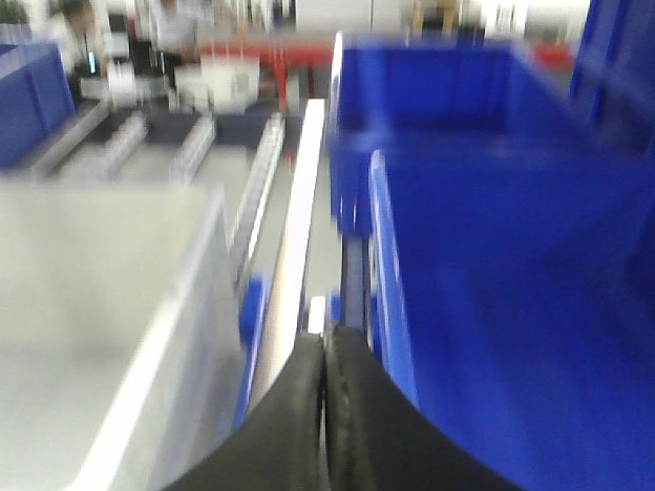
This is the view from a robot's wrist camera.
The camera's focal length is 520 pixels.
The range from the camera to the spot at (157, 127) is 119.4 centimetres.
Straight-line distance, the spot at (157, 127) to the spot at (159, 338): 98.4 centimetres.
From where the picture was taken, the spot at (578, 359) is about 58.3 centimetres away.
